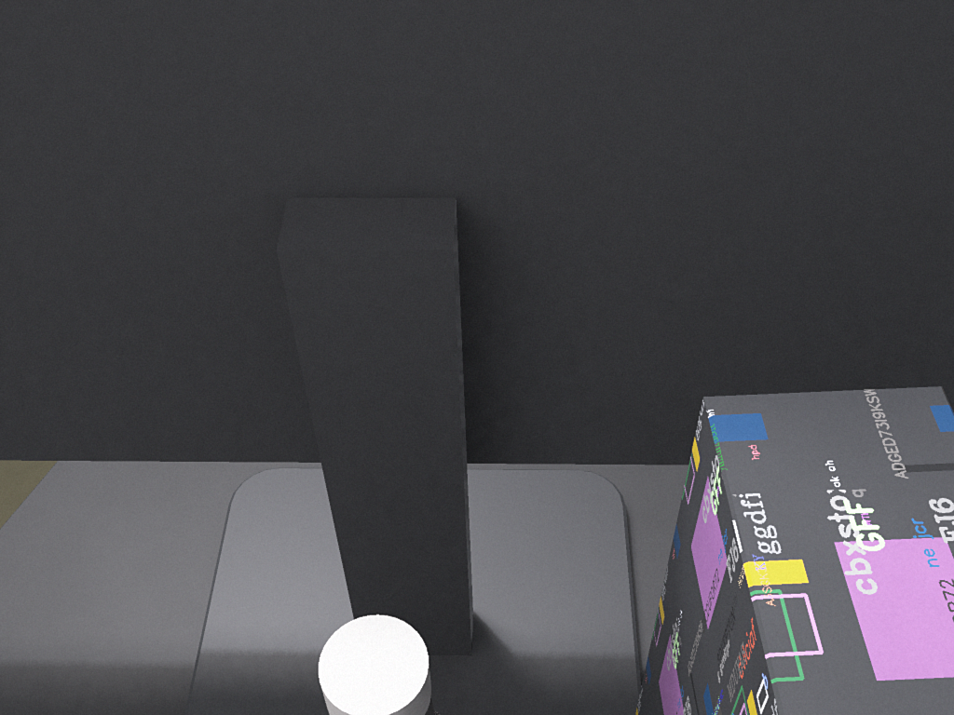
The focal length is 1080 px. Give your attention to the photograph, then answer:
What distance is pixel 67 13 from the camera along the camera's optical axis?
0.306 m

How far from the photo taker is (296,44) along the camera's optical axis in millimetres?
312

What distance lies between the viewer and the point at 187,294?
0.389 m

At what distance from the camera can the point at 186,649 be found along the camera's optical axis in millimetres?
551

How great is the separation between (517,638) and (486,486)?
0.094m

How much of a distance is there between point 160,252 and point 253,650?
24.6 centimetres

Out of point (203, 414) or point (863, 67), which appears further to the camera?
point (203, 414)

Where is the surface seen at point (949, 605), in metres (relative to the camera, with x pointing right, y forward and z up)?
(0.096, 0.219, -0.050)

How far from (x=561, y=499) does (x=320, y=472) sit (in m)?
0.137

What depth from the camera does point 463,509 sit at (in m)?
0.440

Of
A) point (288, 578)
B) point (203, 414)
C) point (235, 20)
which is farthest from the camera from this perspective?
point (288, 578)

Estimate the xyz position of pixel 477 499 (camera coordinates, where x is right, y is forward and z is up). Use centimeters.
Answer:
(0.0, 59.7, -7.9)

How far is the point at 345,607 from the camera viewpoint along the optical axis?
0.554m

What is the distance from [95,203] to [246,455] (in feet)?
0.462

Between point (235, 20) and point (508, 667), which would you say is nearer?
point (235, 20)

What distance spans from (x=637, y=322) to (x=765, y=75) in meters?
0.108

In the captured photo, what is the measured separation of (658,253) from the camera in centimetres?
36.9

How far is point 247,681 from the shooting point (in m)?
0.528

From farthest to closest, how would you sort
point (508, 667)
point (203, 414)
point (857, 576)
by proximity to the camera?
point (508, 667) → point (203, 414) → point (857, 576)

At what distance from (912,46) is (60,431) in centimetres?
35.1

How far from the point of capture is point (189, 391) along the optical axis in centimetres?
42.9

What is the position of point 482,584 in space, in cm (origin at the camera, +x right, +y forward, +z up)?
(0.3, 56.1, -11.8)
